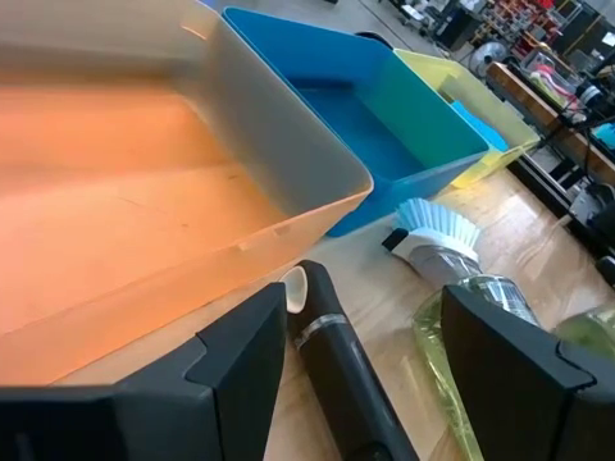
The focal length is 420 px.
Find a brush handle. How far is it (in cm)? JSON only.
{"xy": [344, 372], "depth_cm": 20.0}
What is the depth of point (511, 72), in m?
1.62
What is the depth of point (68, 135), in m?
0.24
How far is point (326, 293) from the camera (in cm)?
22.8
